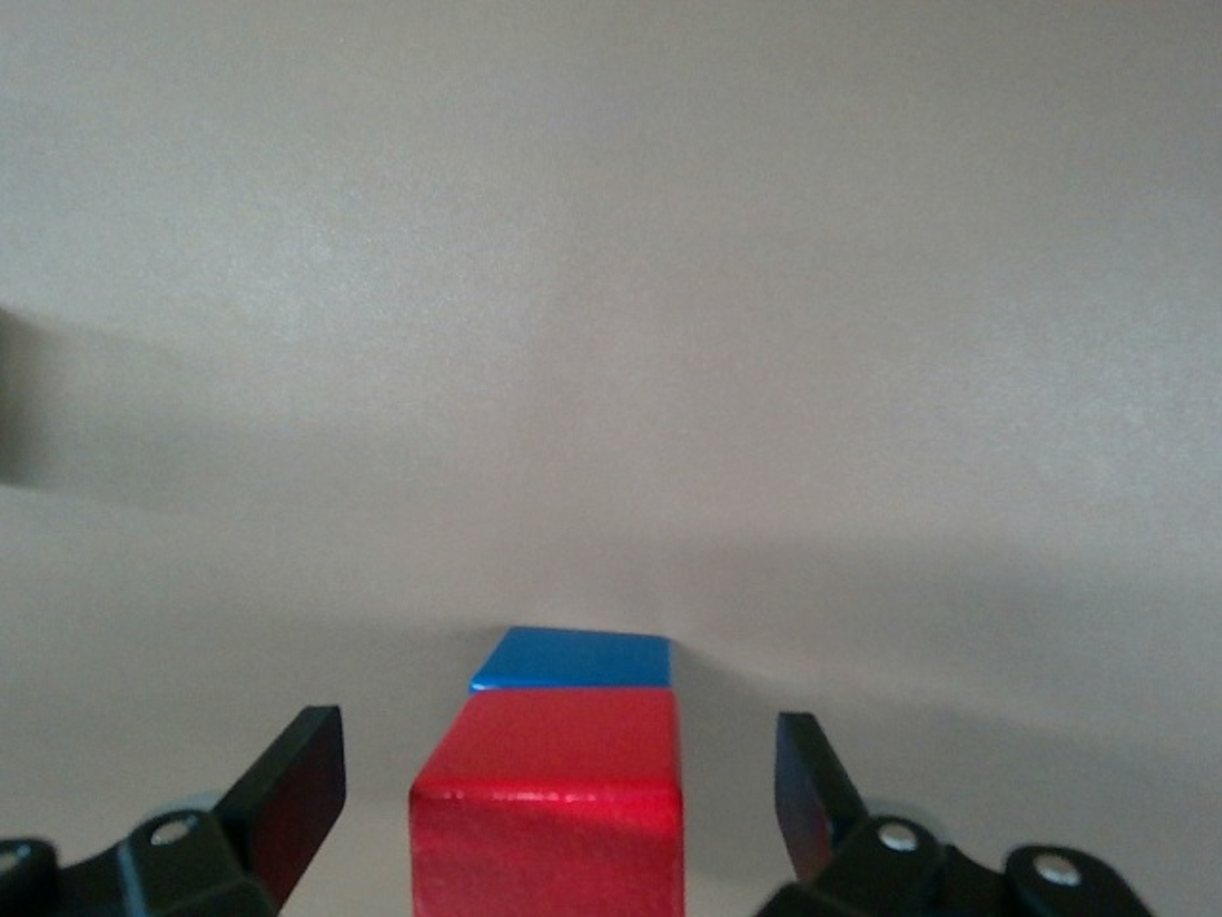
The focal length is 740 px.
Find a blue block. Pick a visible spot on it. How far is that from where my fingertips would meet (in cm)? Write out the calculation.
Where the fingertips would meet: pixel (567, 730), depth ≈ 16.4 cm
Blue block: pixel (573, 660), depth ≈ 20.5 cm
Forward = object depth − fingertip depth = 20.5 − 16.4 = 4.1 cm
Right of the fingertips ≈ -0.1 cm
Down from the fingertips ≈ -0.5 cm
Straight-line distance = √(forward² + right² + down²) = √(4.1² + (-0.1)² + (-0.5)²) = 4.1 cm
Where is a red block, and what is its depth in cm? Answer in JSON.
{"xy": [547, 812], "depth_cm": 13.4}
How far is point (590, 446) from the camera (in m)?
0.228
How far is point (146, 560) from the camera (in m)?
0.240
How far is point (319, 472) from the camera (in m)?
0.234
